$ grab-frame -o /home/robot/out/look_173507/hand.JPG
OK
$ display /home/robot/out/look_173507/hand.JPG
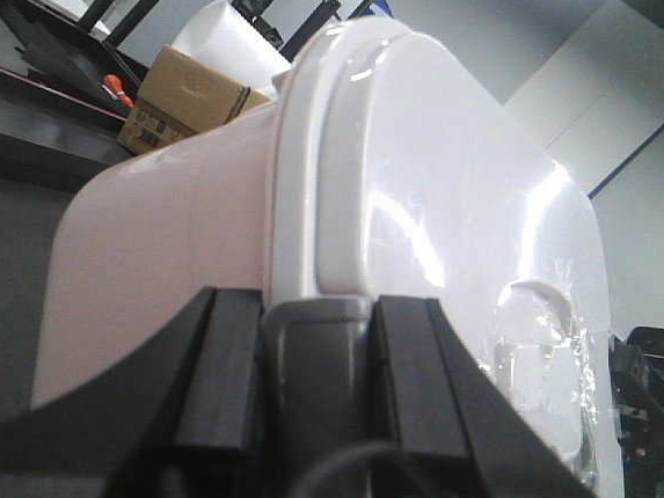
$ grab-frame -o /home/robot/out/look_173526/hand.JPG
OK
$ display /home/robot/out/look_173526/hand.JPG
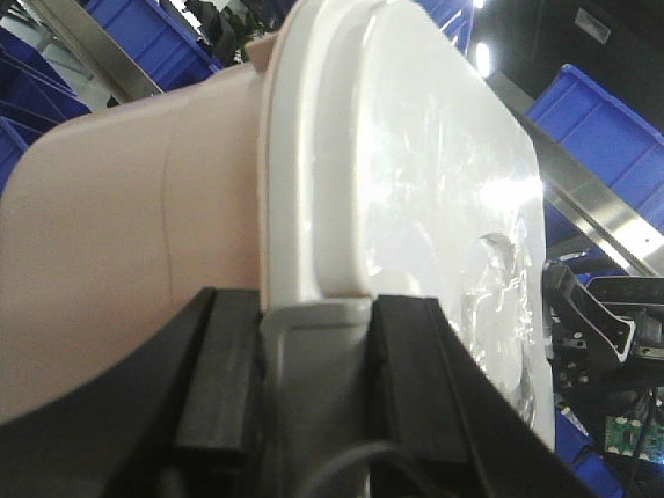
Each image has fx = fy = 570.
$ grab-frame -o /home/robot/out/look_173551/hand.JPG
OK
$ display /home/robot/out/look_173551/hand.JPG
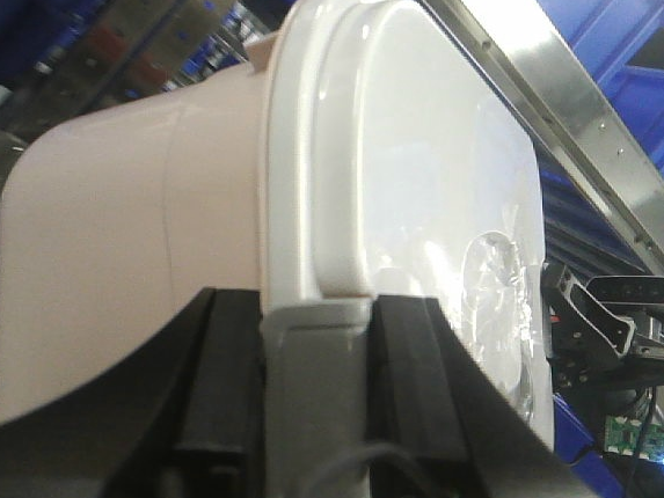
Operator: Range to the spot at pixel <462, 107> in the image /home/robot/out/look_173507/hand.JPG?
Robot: By my estimate, the spot at pixel <462, 107> in the image /home/robot/out/look_173507/hand.JPG is 175 mm from the camera.
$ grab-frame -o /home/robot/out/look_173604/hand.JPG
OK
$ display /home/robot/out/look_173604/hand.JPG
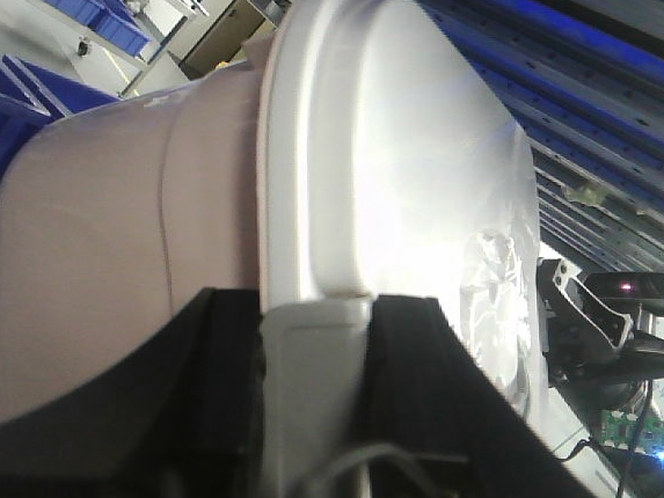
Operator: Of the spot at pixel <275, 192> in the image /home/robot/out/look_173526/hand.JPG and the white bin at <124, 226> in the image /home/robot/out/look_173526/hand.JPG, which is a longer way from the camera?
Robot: Of the pair the spot at pixel <275, 192> in the image /home/robot/out/look_173526/hand.JPG and the white bin at <124, 226> in the image /home/robot/out/look_173526/hand.JPG, the one farther out is the white bin at <124, 226> in the image /home/robot/out/look_173526/hand.JPG.
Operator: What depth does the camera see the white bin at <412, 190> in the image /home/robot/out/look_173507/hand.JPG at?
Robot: The distance from the camera to the white bin at <412, 190> in the image /home/robot/out/look_173507/hand.JPG is 140 mm.
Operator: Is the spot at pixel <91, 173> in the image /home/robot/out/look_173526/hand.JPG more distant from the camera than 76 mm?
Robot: Yes.
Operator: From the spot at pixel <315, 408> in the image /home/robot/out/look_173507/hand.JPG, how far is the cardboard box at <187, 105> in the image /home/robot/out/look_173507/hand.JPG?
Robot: Between the spot at pixel <315, 408> in the image /home/robot/out/look_173507/hand.JPG and the cardboard box at <187, 105> in the image /home/robot/out/look_173507/hand.JPG, the distance is 1258 mm.
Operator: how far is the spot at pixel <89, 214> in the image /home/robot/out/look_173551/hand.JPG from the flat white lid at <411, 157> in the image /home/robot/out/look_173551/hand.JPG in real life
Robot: The estimated distance from the spot at pixel <89, 214> in the image /home/robot/out/look_173551/hand.JPG to the flat white lid at <411, 157> in the image /home/robot/out/look_173551/hand.JPG is 92 mm.
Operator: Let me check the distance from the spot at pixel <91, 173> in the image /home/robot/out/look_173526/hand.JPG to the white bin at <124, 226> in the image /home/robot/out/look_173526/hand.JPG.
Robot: distance from the spot at pixel <91, 173> in the image /home/robot/out/look_173526/hand.JPG to the white bin at <124, 226> in the image /home/robot/out/look_173526/hand.JPG is roughly 23 mm
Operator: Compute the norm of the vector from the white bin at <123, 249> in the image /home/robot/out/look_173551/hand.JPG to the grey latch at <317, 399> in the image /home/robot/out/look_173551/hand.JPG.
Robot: The white bin at <123, 249> in the image /home/robot/out/look_173551/hand.JPG and the grey latch at <317, 399> in the image /home/robot/out/look_173551/hand.JPG sit about 79 mm from each other.
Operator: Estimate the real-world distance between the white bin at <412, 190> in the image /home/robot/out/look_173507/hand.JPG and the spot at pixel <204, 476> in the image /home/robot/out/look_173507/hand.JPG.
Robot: The real-world distance between the white bin at <412, 190> in the image /home/robot/out/look_173507/hand.JPG and the spot at pixel <204, 476> in the image /home/robot/out/look_173507/hand.JPG is approximately 88 mm.
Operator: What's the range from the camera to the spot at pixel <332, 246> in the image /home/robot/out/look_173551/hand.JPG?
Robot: In camera coordinates, the spot at pixel <332, 246> in the image /home/robot/out/look_173551/hand.JPG has a depth of 130 mm.
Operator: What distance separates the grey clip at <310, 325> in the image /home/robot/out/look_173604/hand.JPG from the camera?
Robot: The distance from the camera to the grey clip at <310, 325> in the image /home/robot/out/look_173604/hand.JPG is 107 mm.
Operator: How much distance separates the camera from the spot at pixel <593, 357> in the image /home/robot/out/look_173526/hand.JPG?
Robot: Measured from the camera, the spot at pixel <593, 357> in the image /home/robot/out/look_173526/hand.JPG is 383 mm away.
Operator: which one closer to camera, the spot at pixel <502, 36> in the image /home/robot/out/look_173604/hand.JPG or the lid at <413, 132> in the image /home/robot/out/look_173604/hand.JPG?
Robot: Of the lid at <413, 132> in the image /home/robot/out/look_173604/hand.JPG and the spot at pixel <502, 36> in the image /home/robot/out/look_173604/hand.JPG, the one nearer the lens is the lid at <413, 132> in the image /home/robot/out/look_173604/hand.JPG.
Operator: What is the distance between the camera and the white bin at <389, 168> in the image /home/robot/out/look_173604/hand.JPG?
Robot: The white bin at <389, 168> in the image /home/robot/out/look_173604/hand.JPG lies at roughly 167 mm from the camera.
